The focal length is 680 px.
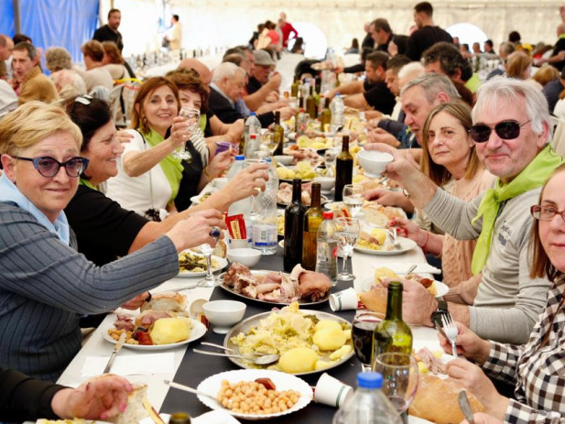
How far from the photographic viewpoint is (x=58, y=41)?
12.4 metres

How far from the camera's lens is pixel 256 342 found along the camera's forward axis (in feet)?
6.07

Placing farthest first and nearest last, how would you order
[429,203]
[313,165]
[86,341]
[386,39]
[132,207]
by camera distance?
1. [386,39]
2. [313,165]
3. [132,207]
4. [429,203]
5. [86,341]

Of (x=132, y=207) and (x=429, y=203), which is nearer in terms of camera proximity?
(x=429, y=203)

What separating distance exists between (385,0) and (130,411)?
66.9 feet

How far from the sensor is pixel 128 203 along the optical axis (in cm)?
386

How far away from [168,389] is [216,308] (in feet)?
1.30

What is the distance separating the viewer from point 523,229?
2.29m

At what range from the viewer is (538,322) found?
71.5 inches

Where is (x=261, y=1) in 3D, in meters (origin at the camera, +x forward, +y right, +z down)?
(20.84, -0.65, -6.44)

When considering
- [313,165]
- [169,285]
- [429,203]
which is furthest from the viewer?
[313,165]

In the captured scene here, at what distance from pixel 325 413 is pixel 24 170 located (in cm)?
111

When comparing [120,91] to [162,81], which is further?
[120,91]

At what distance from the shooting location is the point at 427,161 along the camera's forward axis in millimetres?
3460

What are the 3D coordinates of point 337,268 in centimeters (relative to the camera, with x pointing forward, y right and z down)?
(255, 21, 21)

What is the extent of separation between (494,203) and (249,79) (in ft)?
21.3

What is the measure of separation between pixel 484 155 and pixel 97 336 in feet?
4.79

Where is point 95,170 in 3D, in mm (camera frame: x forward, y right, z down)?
(2771, -763, -168)

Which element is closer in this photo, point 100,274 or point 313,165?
point 100,274

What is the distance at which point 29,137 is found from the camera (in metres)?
1.95

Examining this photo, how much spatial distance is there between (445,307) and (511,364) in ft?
0.94

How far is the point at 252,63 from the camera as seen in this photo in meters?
8.92

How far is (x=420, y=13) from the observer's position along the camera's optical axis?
8.70 m
